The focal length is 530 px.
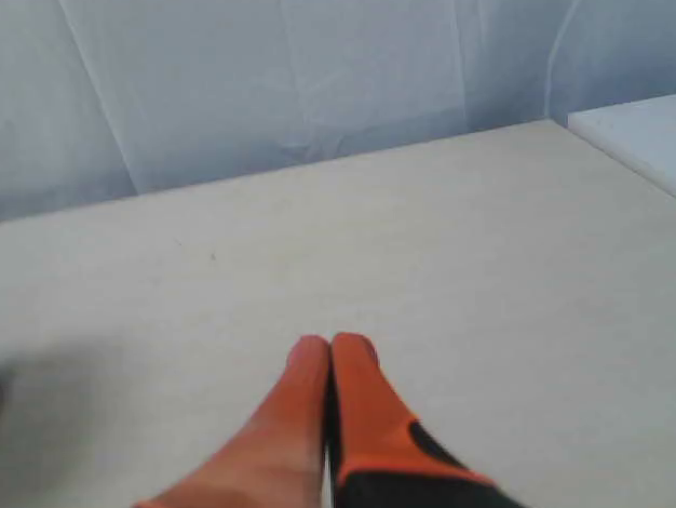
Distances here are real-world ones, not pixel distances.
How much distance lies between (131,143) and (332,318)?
41.9cm

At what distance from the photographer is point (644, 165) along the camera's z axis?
0.50 metres

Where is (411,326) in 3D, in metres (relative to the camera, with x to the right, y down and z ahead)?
(0.051, 0.050, 0.368)

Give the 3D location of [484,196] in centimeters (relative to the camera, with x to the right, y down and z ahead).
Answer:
(13.6, -5.4, 49.6)

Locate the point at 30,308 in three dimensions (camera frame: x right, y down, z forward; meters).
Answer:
(-0.260, 0.046, 0.455)

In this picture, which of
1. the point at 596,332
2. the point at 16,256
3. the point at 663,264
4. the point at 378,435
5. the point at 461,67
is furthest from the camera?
the point at 461,67

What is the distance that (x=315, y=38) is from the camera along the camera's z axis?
616mm

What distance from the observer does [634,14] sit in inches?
25.41

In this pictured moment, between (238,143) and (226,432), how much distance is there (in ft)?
1.45

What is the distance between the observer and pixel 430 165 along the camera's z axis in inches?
22.17

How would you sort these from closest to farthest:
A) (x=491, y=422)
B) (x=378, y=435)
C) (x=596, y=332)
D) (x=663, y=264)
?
(x=378, y=435), (x=491, y=422), (x=596, y=332), (x=663, y=264)

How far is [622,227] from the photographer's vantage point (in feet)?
1.40

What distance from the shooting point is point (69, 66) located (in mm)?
605

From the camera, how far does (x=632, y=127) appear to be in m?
0.56

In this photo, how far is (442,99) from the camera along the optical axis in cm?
67.8

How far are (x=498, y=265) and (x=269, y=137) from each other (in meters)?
0.38

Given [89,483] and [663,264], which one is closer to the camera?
[89,483]

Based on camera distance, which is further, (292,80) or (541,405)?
(292,80)

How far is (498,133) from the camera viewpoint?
60.6 cm

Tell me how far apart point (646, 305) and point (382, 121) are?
414mm

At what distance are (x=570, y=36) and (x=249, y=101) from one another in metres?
0.40

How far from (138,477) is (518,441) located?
0.686 ft

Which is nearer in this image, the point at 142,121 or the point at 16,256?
the point at 16,256
